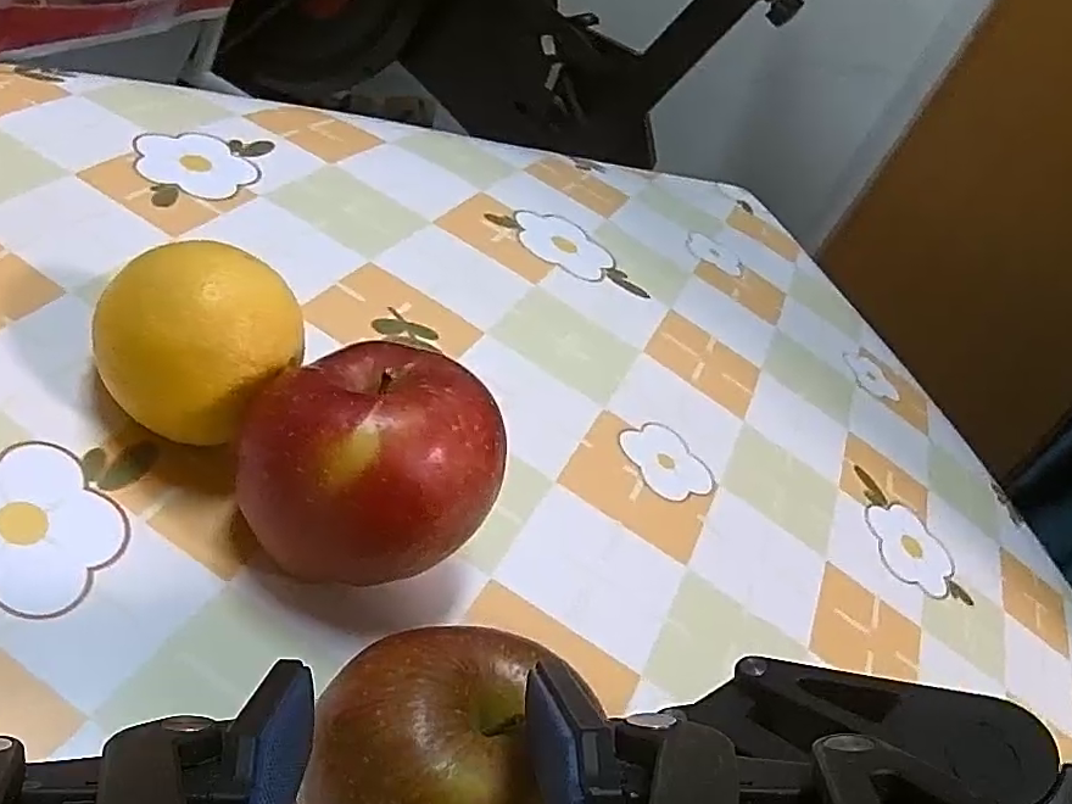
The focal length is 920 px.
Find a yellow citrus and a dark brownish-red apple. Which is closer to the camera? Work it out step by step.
Yellow citrus: at (196, 341), depth ≈ 22.6 cm
Dark brownish-red apple: at (434, 792), depth ≈ 14.7 cm
Depths: 14.7 < 22.6
Closer to the camera: dark brownish-red apple
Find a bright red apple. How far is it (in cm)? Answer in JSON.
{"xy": [373, 463], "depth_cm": 20.7}
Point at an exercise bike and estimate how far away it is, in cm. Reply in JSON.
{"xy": [490, 35], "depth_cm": 116.4}
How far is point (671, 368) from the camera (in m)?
0.39
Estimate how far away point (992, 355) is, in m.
0.77
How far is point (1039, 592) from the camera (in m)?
0.40
